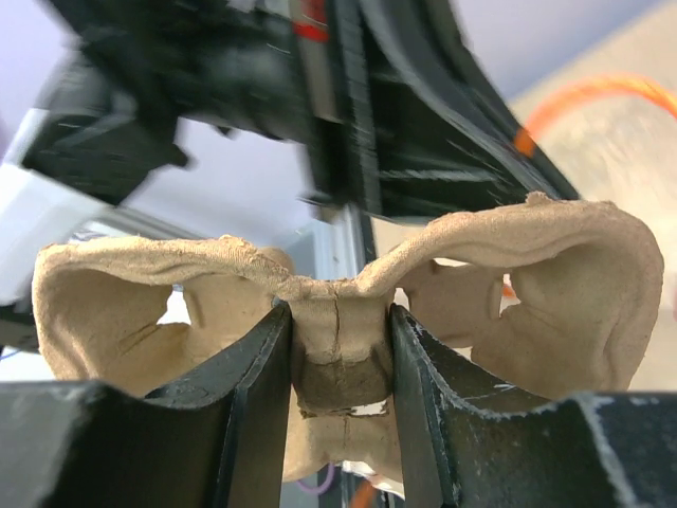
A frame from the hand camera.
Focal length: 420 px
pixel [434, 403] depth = 7.2 centimetres
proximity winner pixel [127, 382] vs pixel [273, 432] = pixel [273, 432]
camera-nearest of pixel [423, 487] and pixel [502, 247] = pixel [423, 487]
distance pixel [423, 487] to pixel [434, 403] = 2.3 centimetres
